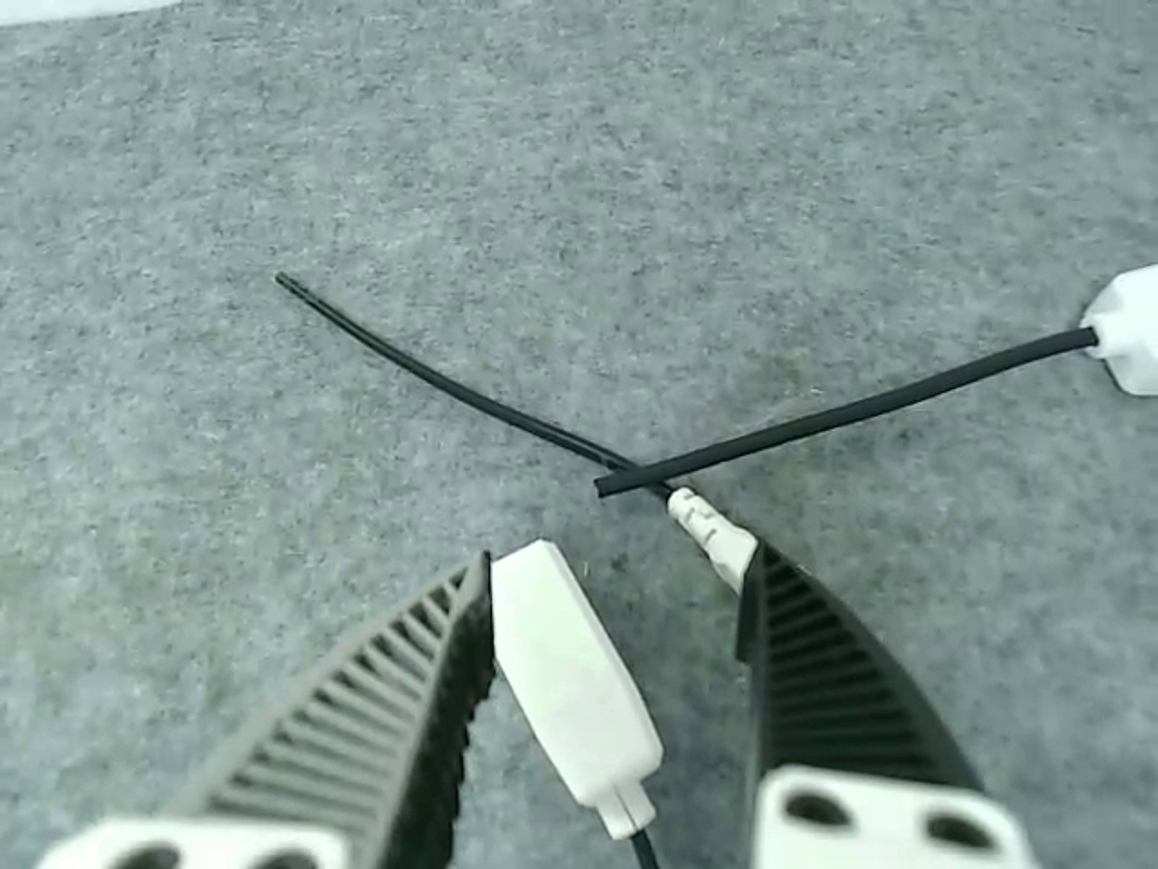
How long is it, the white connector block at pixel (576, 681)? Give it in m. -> 0.057
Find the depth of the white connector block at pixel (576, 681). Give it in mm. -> 157
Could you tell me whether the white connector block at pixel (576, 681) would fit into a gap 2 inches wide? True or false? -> true
